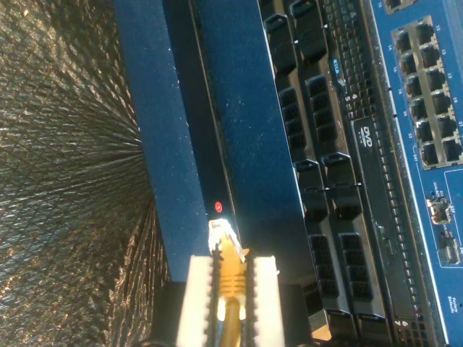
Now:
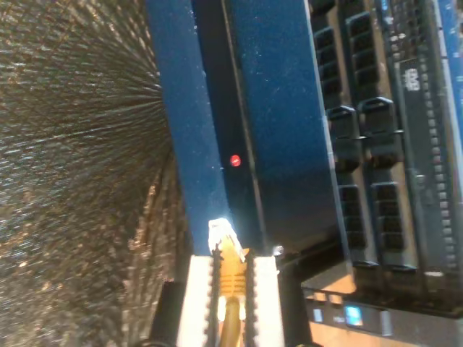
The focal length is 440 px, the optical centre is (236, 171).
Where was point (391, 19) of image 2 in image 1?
[344, 81]
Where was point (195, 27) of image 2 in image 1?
[178, 81]
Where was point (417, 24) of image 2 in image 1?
[366, 86]
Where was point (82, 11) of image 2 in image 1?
[64, 76]
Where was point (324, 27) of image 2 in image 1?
[287, 87]
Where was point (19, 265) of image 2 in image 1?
[2, 318]
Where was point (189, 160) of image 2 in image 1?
[172, 207]
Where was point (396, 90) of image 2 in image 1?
[352, 146]
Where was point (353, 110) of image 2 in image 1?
[317, 163]
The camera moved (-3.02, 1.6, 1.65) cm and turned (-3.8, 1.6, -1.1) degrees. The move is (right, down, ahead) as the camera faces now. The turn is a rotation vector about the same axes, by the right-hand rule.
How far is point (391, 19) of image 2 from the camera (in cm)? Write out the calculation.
Same point in image 1: (344, 81)
Lens distortion: small
With the camera's turn undone = (344, 81) rotated by (3.8, -1.6, 1.1) degrees = (335, 53)
Shift in x = 335 - 391 = -56 px
Pixels from centre = 335 - 236 = 99 px
Depth = (focal length × move right - pixels from centre × move ahead) / shift = (440 × (-3.02) - 99 × 1.65) / (-56) = (-1328.8 - 163.35) / (-56) = -1492.15 / (-56) = 26.6 cm
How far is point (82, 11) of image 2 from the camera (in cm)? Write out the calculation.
Same point in image 1: (64, 76)
Lens distortion: small
With the camera's turn undone = (64, 76) rotated by (3.8, -1.6, 1.1) degrees = (49, 40)
Shift in x = 49 - 82 = -33 px
Pixels from centre = 49 - 236 = -187 px
Depth = (focal length × move right - pixels from centre × move ahead) / shift = (440 × (-3.02) - (-187) × 1.65) / (-33) = (-1328.8 - (-308.55)) / (-33) = -1020.25 / (-33) = 30.9 cm
